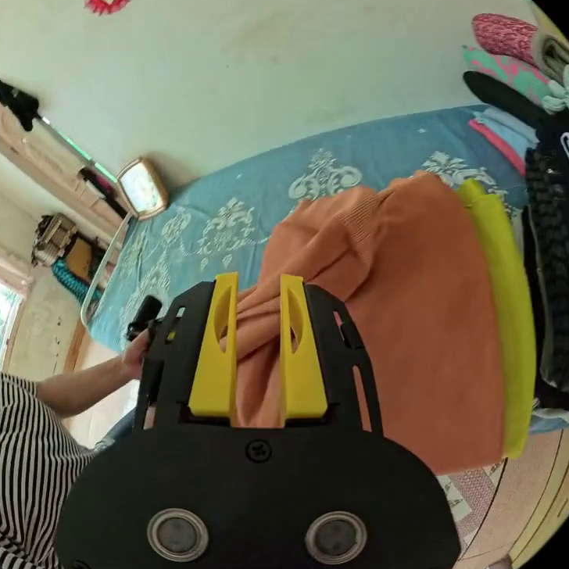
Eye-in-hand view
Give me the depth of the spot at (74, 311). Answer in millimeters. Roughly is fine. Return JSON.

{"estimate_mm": 2322}

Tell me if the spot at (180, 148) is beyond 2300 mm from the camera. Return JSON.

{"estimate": false}

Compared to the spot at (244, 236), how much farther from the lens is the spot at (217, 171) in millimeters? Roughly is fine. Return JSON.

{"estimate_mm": 326}

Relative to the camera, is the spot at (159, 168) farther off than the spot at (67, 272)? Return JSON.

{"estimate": false}

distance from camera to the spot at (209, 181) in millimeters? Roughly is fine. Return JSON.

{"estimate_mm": 1037}

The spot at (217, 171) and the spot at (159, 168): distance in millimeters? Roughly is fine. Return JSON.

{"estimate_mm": 406}

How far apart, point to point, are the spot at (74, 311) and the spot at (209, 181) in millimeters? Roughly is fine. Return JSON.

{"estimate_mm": 3189}

